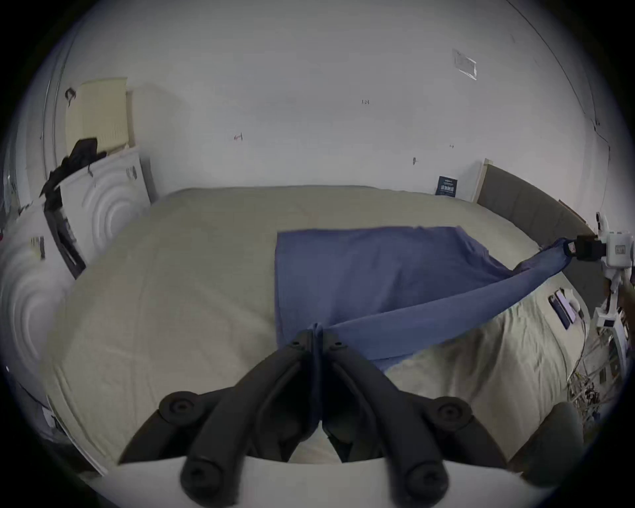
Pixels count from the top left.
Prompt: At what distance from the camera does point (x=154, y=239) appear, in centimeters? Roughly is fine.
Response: 44 centimeters

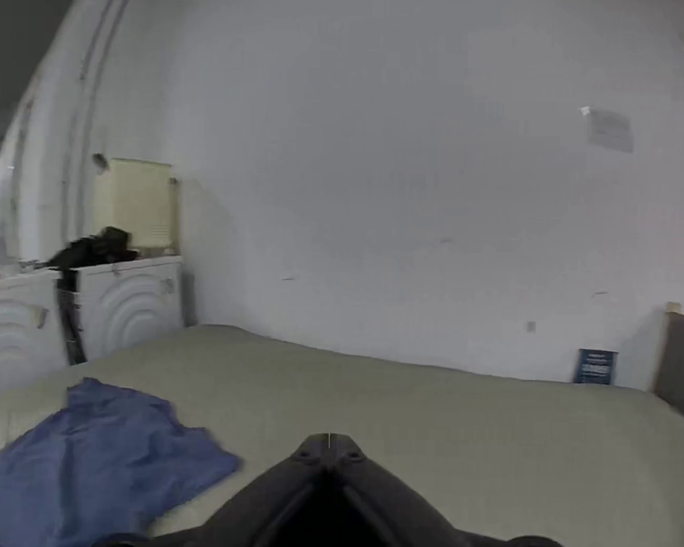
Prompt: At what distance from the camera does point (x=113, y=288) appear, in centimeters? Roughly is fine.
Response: 99 centimeters

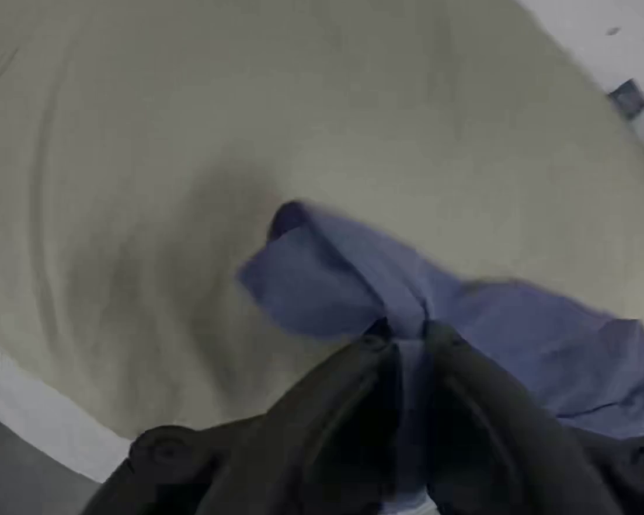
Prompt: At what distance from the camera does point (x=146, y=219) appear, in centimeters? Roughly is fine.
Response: 17 centimeters

